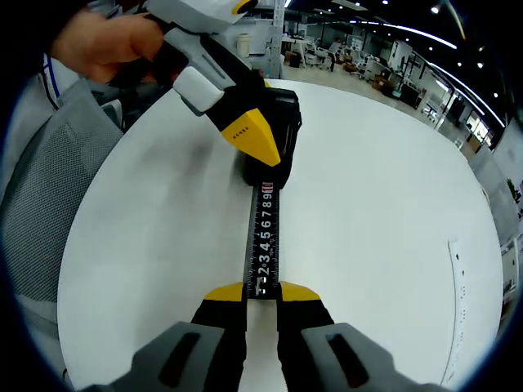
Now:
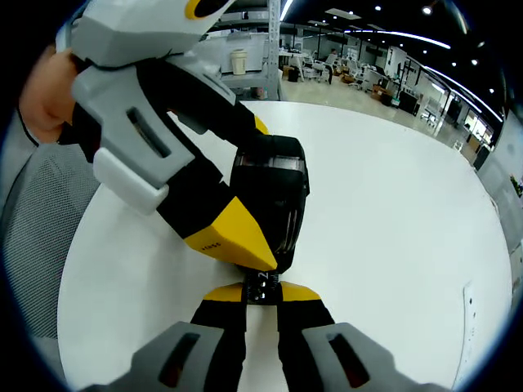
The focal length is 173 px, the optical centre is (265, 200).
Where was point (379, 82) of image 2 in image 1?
[382, 74]
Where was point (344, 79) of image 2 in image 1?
[346, 68]
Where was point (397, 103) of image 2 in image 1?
[398, 95]
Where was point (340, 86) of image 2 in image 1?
[341, 74]
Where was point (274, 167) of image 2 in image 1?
[279, 100]
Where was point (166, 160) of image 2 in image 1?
[224, 80]
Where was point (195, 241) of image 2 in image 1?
[230, 130]
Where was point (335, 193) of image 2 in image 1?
[324, 143]
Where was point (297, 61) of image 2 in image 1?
[299, 47]
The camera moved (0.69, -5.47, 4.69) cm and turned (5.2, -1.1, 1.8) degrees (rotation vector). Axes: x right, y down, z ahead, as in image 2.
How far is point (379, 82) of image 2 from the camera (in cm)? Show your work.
In image 1: (382, 74)
Lens distortion: too large to triangulate
Depth by eye ~ 310.8 cm
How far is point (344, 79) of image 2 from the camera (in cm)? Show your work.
In image 1: (346, 68)
Lens distortion: too large to triangulate
Depth by eye ~ 360.2 cm
